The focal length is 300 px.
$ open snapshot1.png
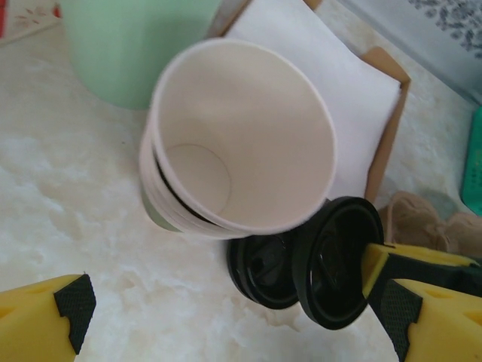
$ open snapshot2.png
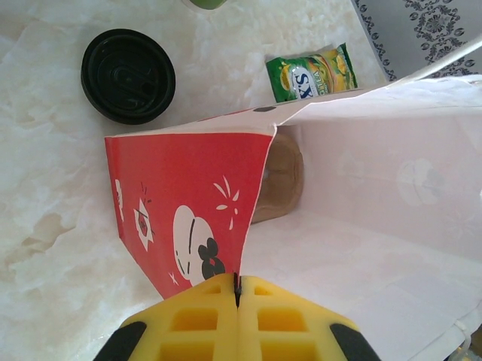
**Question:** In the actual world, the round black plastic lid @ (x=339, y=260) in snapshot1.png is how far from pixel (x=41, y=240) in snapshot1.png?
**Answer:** 22.3 centimeters

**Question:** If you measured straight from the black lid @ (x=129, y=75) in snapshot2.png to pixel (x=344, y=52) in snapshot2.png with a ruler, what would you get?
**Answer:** 34.6 centimeters

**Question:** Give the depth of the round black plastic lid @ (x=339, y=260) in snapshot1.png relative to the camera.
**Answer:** 22.0 centimeters

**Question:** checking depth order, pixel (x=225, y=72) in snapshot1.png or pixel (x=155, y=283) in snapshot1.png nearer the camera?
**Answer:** Pixel (x=225, y=72) in snapshot1.png

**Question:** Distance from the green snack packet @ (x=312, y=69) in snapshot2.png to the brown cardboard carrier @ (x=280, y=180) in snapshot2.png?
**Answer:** 17.9 centimeters

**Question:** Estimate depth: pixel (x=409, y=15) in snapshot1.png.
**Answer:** 45.7 centimeters

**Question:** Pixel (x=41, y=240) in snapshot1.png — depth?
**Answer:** 21.9 centimeters

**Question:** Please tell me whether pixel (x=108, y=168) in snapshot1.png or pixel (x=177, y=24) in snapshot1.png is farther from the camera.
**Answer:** Pixel (x=108, y=168) in snapshot1.png

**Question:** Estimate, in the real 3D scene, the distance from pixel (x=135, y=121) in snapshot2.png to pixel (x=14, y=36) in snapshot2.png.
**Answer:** 13.2 centimeters

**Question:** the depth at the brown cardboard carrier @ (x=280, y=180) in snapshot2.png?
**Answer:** 36.9 centimeters

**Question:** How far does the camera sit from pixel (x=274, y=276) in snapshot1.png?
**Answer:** 25.4 centimeters

